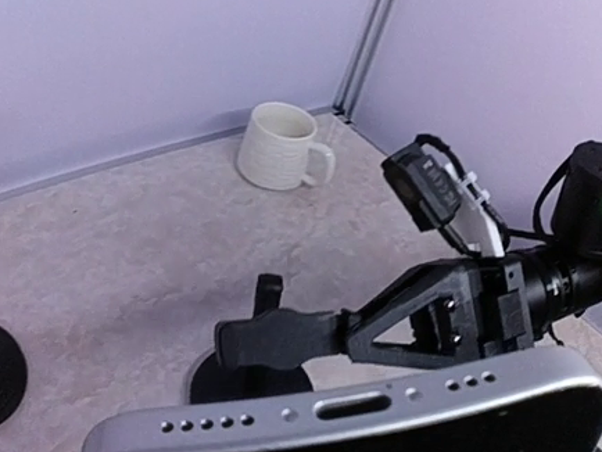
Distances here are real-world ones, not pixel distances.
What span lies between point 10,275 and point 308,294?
330 mm

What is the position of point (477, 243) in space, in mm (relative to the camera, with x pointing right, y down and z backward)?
(110, 12, -292)

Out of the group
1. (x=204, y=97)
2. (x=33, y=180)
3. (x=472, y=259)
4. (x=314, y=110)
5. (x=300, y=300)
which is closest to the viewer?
(x=472, y=259)

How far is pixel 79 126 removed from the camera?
0.58m

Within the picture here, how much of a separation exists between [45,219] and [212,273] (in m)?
0.21

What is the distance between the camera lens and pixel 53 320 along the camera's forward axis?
43.8 centimetres

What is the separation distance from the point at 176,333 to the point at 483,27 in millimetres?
612

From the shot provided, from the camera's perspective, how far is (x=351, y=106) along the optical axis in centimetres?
92.1

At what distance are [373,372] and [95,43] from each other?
483mm

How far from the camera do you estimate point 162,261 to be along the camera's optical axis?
0.53 m

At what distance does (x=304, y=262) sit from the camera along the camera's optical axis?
0.58 metres

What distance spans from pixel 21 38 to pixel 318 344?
0.45 metres

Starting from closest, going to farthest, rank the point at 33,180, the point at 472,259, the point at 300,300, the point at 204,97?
1. the point at 472,259
2. the point at 300,300
3. the point at 33,180
4. the point at 204,97

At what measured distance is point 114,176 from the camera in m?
0.60

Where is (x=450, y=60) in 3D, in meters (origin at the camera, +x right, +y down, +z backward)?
(0.240, -0.270, -0.740)

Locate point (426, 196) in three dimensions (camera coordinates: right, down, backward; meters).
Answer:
(0.075, -0.018, -0.288)

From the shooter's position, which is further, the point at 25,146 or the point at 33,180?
the point at 33,180

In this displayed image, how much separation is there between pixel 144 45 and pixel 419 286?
473mm

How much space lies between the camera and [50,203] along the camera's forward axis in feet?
1.78

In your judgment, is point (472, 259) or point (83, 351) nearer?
point (472, 259)

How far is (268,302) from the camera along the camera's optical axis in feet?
1.10

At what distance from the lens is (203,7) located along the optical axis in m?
0.58

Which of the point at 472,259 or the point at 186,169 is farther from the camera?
the point at 186,169
